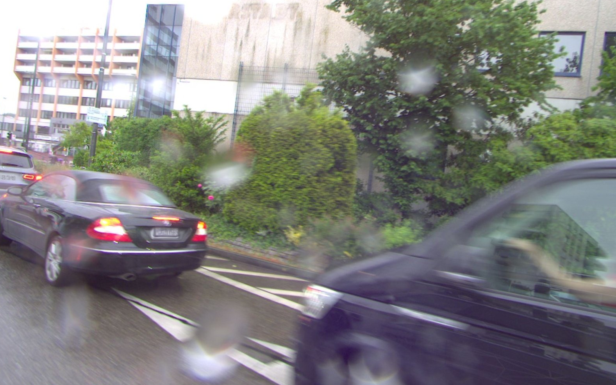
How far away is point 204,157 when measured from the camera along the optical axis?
1100 cm

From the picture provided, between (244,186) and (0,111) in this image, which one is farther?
(0,111)

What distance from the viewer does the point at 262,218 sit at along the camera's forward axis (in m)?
8.64

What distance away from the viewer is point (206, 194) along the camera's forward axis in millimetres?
9662

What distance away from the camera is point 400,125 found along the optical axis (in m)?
13.1

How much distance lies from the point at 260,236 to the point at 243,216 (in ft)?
1.95

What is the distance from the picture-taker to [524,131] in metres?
13.9

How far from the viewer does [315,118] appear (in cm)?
859

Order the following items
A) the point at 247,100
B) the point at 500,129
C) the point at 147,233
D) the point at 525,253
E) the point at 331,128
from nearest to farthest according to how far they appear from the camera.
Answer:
1. the point at 525,253
2. the point at 147,233
3. the point at 331,128
4. the point at 500,129
5. the point at 247,100

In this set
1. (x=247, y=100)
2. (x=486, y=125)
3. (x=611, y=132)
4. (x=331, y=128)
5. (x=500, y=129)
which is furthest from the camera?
(x=247, y=100)

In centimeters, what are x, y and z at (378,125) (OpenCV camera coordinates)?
(264, -240, 1438)

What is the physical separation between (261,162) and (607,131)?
30.5 feet

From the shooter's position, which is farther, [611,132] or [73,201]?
[611,132]

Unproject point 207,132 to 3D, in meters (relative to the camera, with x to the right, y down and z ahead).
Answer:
(-2.86, -1.63, 11.07)

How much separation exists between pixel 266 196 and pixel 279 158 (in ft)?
2.80

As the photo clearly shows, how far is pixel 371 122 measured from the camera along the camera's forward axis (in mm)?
13901

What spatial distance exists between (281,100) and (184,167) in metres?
4.11

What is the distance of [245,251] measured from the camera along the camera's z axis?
8.51 meters

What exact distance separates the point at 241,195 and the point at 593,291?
23.9 ft

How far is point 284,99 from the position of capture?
877cm

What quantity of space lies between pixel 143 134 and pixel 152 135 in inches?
52.4

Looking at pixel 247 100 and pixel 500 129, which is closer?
pixel 500 129

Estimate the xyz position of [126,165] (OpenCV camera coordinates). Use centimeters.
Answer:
(-643, -92, 1393)
